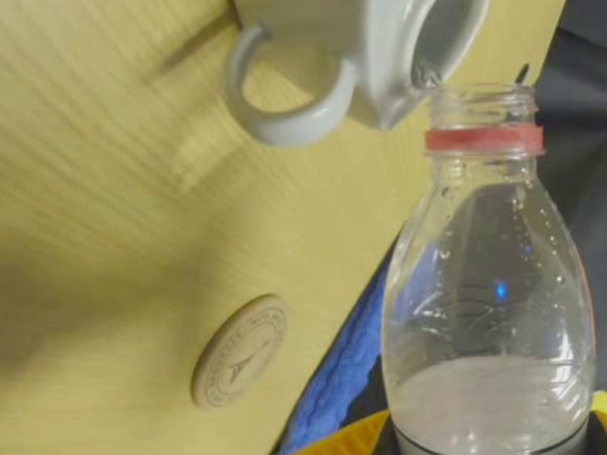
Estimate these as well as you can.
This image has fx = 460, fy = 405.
Tell me the distance from the viewpoint to the surface at (154, 113). In centimetres, please.
16.7 cm.
Is the surface at (475, 173) or is the surface at (148, 293) the farther one from the camera?
The surface at (148, 293).
Measure how far the surface at (603, 37) and the surface at (475, 173) are from each other. In centimetres, please.
106.0 cm.
